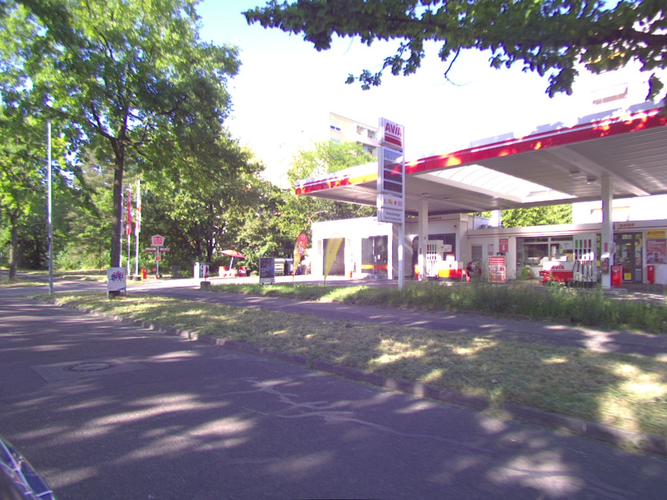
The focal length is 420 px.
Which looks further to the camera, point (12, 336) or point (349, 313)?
point (349, 313)

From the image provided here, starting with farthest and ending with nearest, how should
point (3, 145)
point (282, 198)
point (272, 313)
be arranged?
point (282, 198), point (3, 145), point (272, 313)

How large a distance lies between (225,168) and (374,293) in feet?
23.6

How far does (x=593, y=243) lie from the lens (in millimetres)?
16656

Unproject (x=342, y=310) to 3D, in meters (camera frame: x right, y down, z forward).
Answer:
(0.25, 1.70, 12.11)

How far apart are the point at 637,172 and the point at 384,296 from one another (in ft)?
40.8

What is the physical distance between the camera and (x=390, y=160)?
47.2 feet

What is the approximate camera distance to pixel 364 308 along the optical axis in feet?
40.7

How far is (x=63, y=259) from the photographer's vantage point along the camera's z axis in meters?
59.3

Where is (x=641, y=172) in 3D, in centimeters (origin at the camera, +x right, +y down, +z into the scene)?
(1283, -314, 1709)

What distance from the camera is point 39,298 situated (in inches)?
692

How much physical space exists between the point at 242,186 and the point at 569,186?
91.2 feet

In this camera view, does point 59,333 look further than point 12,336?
Yes

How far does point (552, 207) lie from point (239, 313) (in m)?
27.5

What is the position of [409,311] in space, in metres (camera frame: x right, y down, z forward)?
(2.12, 1.66, 11.49)

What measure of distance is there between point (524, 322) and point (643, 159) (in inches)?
402

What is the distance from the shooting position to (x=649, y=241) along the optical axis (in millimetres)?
20465

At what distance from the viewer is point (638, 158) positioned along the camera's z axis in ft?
48.5

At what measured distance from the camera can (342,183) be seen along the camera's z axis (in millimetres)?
19196

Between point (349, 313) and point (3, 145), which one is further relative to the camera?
point (3, 145)

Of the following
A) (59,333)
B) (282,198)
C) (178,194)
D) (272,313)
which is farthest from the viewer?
(282,198)

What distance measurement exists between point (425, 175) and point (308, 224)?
20.6 metres

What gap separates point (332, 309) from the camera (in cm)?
1217
